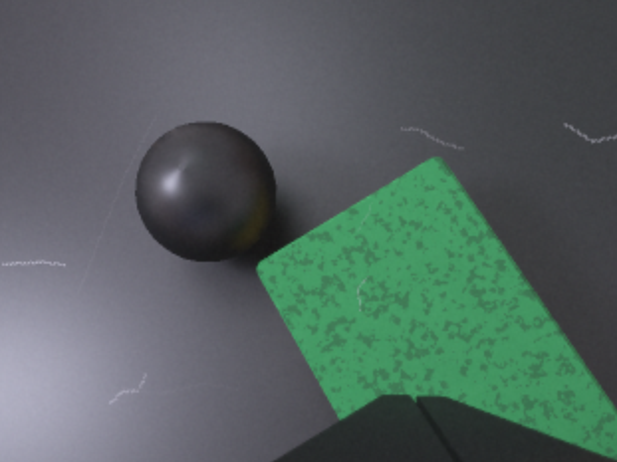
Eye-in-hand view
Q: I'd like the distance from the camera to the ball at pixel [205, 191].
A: 178 mm.
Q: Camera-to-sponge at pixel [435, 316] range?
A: It's 170 mm away.
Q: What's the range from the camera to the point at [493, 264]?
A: 171 mm from the camera.
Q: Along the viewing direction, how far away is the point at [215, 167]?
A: The camera is 179 mm from the point at [215, 167].
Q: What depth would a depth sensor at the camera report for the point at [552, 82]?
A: I'd say 210 mm.
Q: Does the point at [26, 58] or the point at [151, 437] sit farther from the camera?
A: My answer is the point at [26, 58].
